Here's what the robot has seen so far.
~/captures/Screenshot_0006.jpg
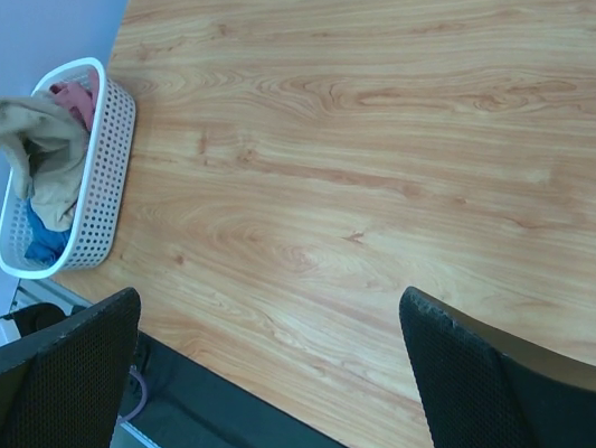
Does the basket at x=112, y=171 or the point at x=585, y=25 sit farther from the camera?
The basket at x=112, y=171
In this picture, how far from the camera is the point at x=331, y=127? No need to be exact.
0.51 m
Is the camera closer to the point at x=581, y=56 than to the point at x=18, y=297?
Yes
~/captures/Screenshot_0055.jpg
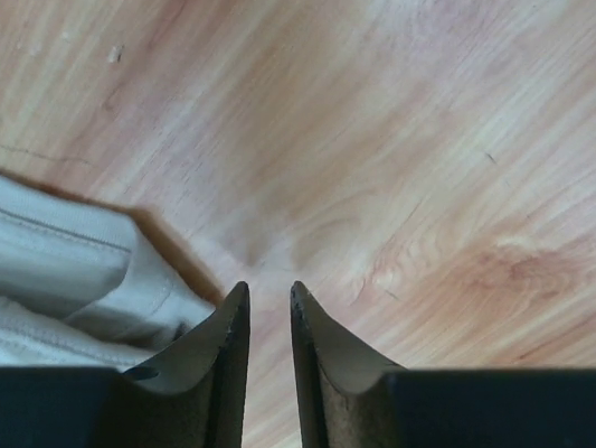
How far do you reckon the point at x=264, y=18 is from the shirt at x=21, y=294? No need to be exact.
0.13 m
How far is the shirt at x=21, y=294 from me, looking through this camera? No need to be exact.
0.15 m
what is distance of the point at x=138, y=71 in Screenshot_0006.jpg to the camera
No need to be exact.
0.75 m
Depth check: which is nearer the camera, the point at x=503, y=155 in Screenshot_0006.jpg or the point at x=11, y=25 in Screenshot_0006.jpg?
The point at x=503, y=155 in Screenshot_0006.jpg
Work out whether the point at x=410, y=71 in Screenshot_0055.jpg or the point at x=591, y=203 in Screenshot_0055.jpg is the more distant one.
The point at x=591, y=203 in Screenshot_0055.jpg
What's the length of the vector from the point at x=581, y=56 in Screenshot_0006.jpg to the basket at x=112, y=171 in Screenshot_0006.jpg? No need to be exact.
0.60 m
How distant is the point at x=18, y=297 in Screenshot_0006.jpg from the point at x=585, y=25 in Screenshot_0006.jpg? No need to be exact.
0.95 m
